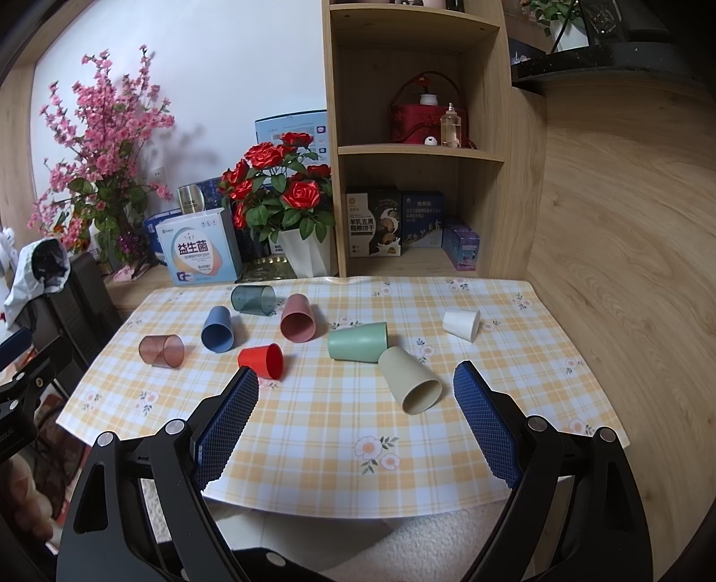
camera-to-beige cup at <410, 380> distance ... 38.3 cm
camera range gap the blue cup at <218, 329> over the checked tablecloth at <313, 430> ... 17.4 cm
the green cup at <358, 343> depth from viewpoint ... 47.6 cm
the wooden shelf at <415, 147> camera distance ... 55.5 cm
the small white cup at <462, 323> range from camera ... 51.6 cm
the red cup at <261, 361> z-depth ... 44.3 cm
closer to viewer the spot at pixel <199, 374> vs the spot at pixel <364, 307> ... The spot at pixel <199, 374>
